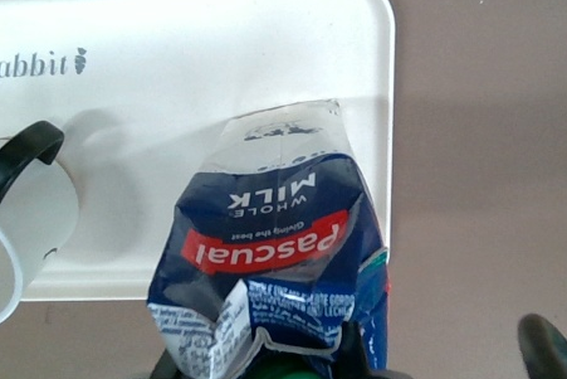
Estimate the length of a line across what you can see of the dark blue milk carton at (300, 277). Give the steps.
Real span ≈ 7.5 cm
Edges: (156, 323), (385, 251)
Apparent span = √((385 − 156)² + (323 − 251)²) = 240 px
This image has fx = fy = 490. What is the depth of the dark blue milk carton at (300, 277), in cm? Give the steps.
Distance from the camera = focal length × real span / apparent span = 490 × 7.5 / 240 = 15.3 cm
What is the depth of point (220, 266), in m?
0.147
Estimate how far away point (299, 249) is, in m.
0.151
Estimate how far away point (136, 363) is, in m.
0.394
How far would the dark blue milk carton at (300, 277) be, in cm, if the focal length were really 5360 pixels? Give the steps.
Distance from the camera = focal length × real span / apparent span = 5360 × 7.5 / 240 = 167.5 cm
